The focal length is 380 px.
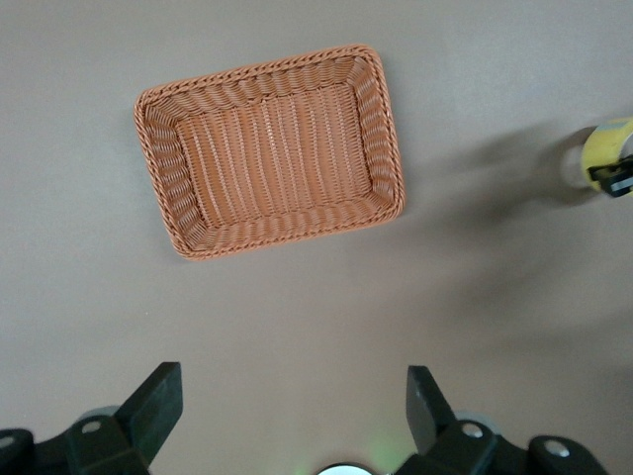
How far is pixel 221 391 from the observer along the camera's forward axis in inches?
26.42

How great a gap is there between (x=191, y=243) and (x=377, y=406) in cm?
43.0

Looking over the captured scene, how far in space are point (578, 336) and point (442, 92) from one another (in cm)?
48.3

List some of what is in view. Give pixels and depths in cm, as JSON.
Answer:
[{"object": "tape", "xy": [601, 148], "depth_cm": 54.6}, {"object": "brown wicker basket", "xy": [393, 148], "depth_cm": 53.3}]

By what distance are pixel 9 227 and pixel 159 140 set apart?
0.966 feet

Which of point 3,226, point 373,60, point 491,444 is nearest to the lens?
point 491,444

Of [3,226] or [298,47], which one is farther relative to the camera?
[3,226]

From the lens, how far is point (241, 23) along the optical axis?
0.551 meters

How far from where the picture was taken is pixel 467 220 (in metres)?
0.619

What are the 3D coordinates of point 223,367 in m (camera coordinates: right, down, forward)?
(-0.167, 0.218, 0.662)

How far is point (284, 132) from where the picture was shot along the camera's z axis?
57.9 cm

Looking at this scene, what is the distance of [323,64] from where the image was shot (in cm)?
52.1

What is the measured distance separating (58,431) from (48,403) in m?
0.058

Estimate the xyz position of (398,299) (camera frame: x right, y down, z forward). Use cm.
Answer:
(13.2, 9.7, 64.4)

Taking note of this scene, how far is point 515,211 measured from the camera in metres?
0.618

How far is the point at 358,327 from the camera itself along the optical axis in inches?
25.69

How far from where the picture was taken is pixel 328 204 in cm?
60.3

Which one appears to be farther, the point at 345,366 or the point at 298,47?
the point at 345,366
